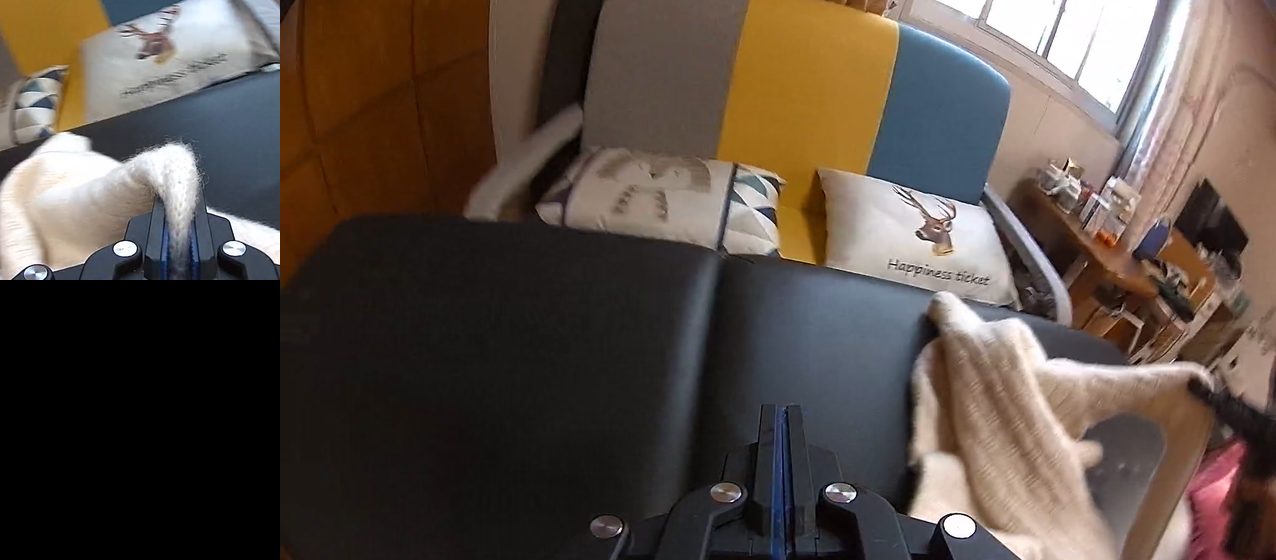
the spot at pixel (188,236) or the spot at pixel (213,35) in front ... spot at pixel (188,236)
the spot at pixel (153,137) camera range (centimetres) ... 43
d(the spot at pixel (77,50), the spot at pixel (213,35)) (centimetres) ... 48
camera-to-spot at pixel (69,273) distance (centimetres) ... 7
